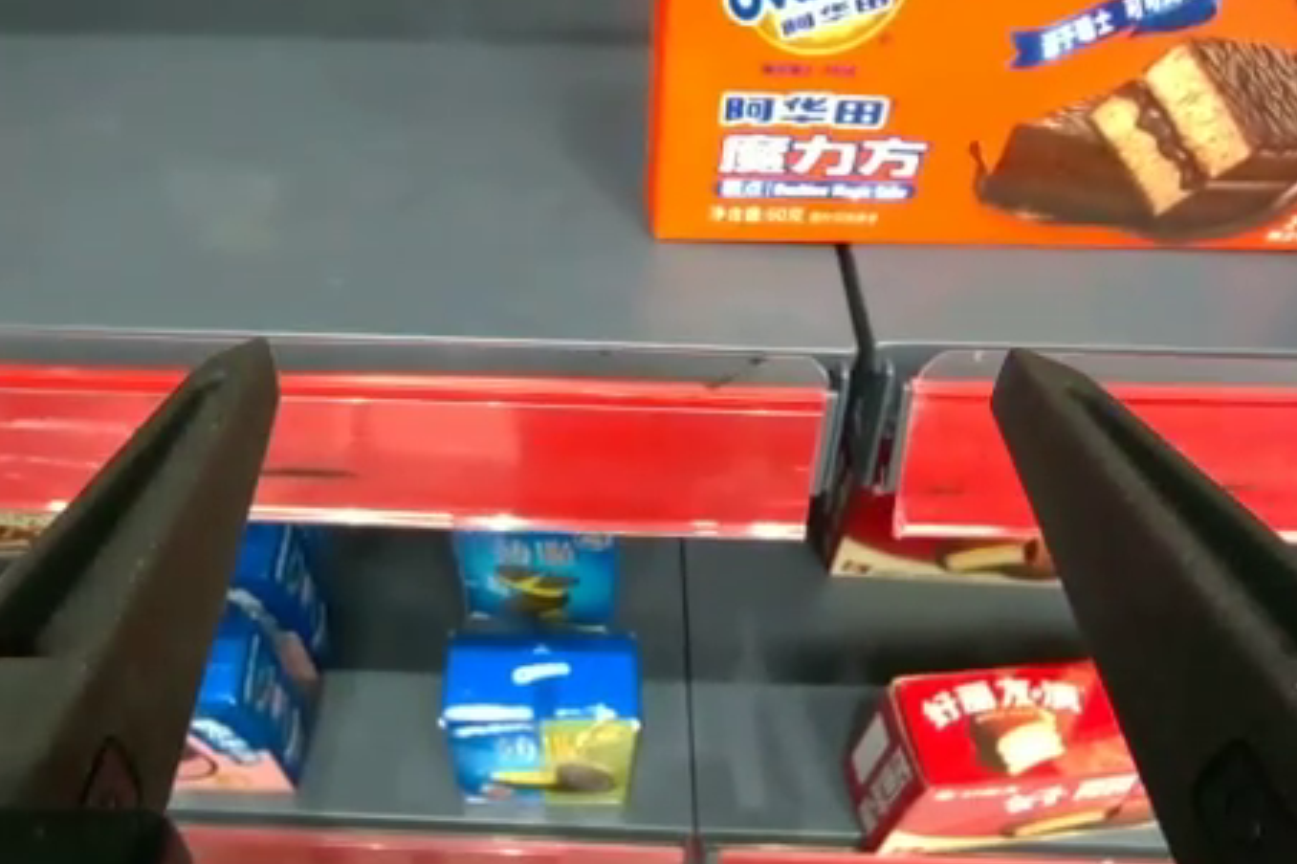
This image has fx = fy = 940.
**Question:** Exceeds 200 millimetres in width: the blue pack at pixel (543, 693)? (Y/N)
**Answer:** N

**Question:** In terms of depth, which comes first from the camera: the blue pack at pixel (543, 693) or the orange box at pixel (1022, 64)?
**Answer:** The orange box, it seems.

